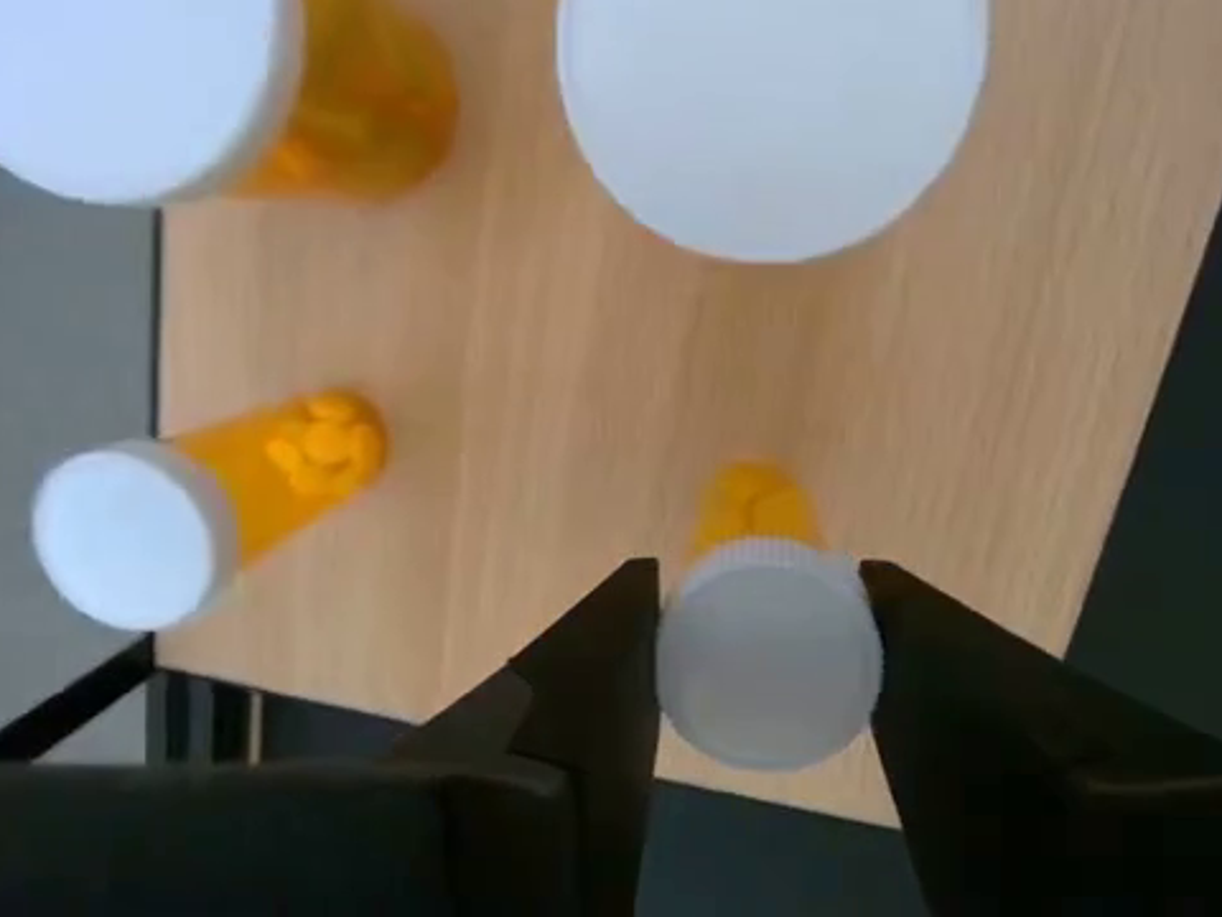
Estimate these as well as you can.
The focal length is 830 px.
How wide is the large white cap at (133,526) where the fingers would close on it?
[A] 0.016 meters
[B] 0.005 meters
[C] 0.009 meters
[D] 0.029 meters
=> D
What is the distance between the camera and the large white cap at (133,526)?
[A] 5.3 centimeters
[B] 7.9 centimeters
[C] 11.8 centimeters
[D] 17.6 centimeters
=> C
